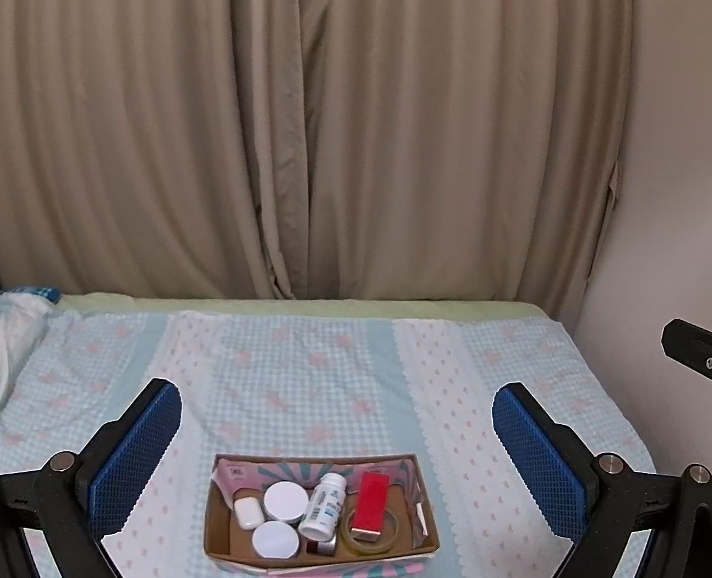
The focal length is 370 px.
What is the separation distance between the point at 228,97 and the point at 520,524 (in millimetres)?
1050

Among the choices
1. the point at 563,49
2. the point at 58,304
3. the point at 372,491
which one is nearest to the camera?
the point at 372,491

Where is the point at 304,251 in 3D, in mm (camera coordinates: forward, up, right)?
(1031, 106, -144)

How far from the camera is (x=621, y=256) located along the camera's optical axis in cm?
87.2

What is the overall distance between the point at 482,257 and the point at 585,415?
1.704 ft

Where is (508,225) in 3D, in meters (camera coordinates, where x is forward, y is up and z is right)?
(0.986, 0.178, 0.432)

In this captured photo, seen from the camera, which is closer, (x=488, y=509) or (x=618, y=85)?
(x=488, y=509)

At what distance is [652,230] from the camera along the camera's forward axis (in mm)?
740

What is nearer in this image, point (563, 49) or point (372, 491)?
point (372, 491)

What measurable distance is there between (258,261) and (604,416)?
97.8 cm

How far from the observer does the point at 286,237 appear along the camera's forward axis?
989mm

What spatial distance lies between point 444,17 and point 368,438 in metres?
0.917

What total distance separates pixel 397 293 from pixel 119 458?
997 mm

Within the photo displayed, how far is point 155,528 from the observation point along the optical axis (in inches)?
17.69

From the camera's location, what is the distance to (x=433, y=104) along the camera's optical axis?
0.781m

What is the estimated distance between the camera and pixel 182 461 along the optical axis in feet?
1.866

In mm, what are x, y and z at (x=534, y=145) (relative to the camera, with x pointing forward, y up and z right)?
(834, 367, 464)

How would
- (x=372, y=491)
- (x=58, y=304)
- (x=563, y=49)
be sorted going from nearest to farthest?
1. (x=372, y=491)
2. (x=563, y=49)
3. (x=58, y=304)

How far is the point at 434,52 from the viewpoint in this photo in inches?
28.05

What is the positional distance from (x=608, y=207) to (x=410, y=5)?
76.3 centimetres

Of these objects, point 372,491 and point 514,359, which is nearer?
point 372,491

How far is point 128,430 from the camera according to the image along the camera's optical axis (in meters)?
0.076

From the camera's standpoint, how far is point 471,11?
0.651 m
